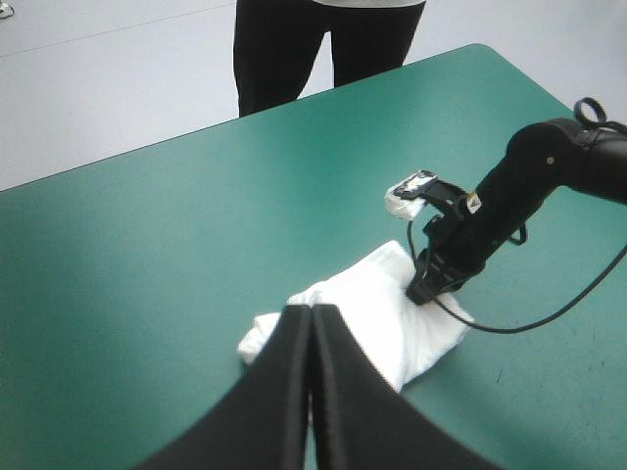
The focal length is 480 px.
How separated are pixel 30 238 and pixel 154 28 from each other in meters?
2.020

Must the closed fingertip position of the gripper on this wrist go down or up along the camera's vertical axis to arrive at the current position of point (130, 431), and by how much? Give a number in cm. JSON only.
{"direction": "down", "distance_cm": 18.6}

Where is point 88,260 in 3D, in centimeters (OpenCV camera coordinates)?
(-27.2, 6.2, 60.0)

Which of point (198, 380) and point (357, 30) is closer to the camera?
point (198, 380)

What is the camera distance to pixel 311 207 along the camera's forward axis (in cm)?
67.3

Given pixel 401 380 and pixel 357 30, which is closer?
pixel 401 380

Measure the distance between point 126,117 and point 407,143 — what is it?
154.9 centimetres

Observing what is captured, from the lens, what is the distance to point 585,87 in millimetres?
2308

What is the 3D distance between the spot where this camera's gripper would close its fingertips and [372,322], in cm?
45.9

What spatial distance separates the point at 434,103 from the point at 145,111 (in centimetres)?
150.6

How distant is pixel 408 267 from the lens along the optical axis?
24.05 inches

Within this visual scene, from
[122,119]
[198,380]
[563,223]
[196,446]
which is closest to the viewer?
[196,446]

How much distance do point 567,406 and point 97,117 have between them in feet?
6.361

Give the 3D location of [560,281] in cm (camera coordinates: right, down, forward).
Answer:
(32.1, 9.0, 62.5)

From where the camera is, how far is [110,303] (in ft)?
1.863

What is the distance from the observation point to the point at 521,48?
2.470 meters

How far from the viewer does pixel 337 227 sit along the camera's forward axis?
0.655m

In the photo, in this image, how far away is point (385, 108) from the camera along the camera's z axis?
813 millimetres

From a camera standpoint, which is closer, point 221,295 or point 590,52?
point 221,295

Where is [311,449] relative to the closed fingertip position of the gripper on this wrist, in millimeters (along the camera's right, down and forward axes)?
(0, 197, 347)

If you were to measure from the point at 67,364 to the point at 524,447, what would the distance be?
0.482 meters

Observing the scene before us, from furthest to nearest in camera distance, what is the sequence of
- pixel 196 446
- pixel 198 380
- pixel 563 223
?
1. pixel 563 223
2. pixel 198 380
3. pixel 196 446

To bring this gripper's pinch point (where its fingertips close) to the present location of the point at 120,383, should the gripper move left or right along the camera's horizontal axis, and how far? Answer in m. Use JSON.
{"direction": "left", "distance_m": 0.200}

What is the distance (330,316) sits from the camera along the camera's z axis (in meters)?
0.109

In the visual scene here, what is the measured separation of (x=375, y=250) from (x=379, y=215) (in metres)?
0.062

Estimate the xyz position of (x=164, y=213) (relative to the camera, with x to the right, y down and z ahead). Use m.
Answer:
(-0.195, 0.004, 0.650)

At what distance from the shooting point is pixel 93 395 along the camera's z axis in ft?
1.650
